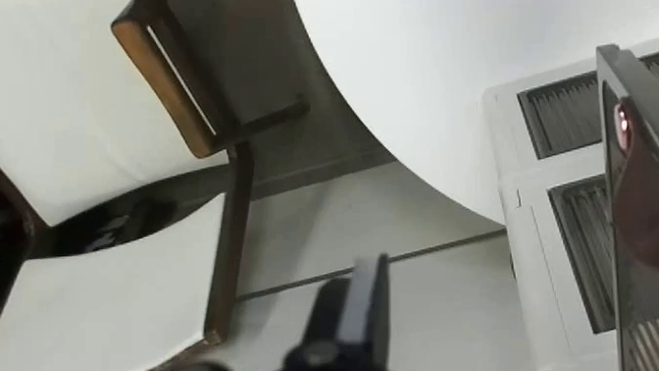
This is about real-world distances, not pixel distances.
* **direct distance the spot at x=291, y=303–the spot at x=351, y=128:** 0.56 meters
* **lens-to-spot at x=351, y=128 distance:** 1.72 meters
* **sensor-to-spot at x=180, y=351 distance:** 1.19 meters
